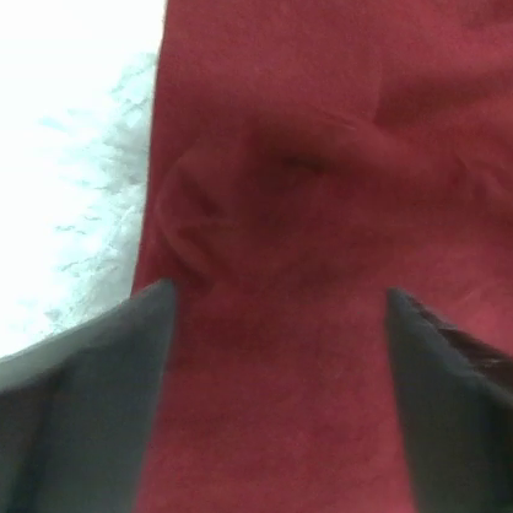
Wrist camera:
How far forward until the jaws are level with the cloth seen at (414, 115) in inches? No need to be exact. Say it as you would aloud.
Answer: Four inches.
The cloth seen at (414, 115), left of the hand or right of it?
Answer: Right.
